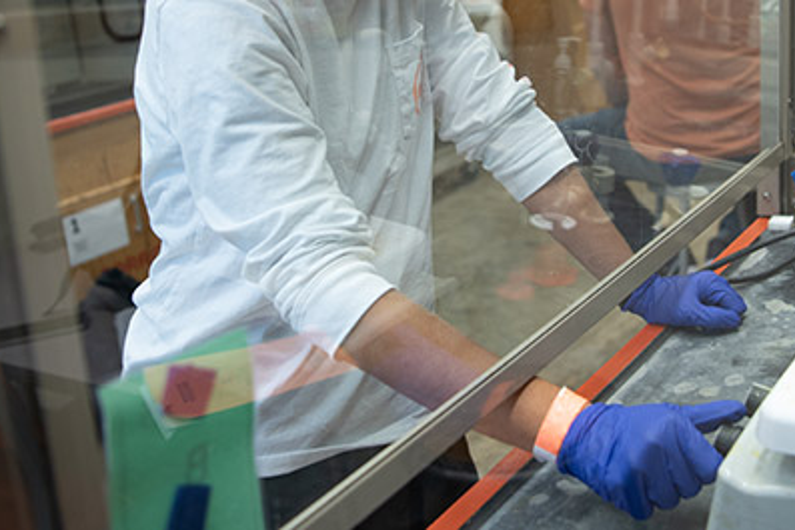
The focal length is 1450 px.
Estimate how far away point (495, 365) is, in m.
1.391
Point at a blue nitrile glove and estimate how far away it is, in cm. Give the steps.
Location: (645, 453)
Edge pixels: (559, 465), (743, 415)
Size in the image = √((743 - 559)² + (465 - 415)²) = 191 px
Physical size ≈ 17.3 cm
Distance = focal length · physical size / size in the image = 1450 · 17.3 / 191 = 131.3 cm
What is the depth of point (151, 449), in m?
1.174
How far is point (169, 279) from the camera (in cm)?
143.9
